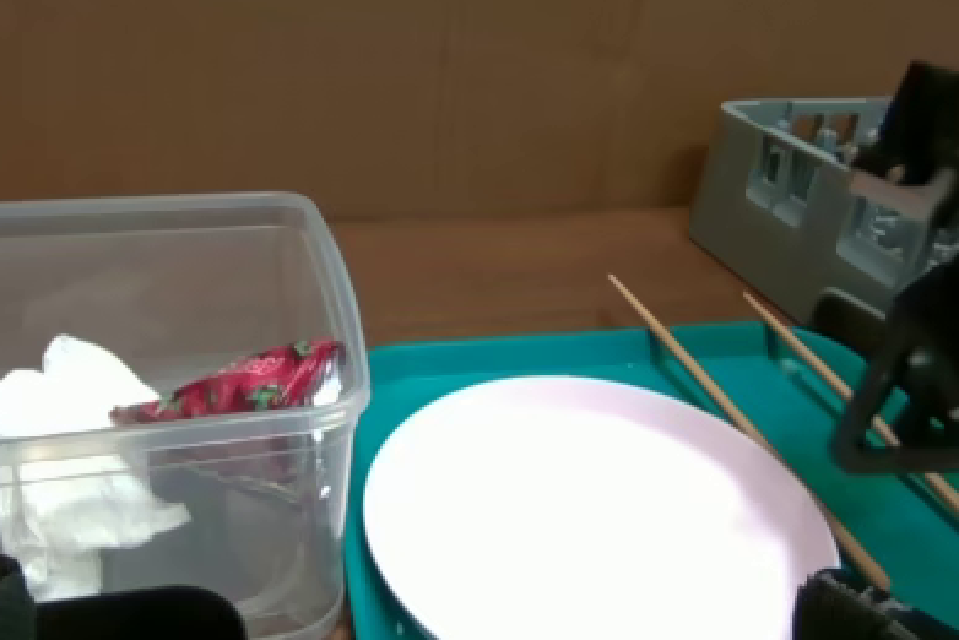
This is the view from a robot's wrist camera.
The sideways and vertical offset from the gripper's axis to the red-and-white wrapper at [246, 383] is 5.9 cm to the left and 6.8 cm down.
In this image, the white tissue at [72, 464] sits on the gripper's left.
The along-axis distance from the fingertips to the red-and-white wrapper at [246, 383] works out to 16.6 cm.
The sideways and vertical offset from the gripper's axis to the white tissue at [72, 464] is 9.7 cm to the left and 6.3 cm down.
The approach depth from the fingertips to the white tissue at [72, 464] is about 11.2 cm.
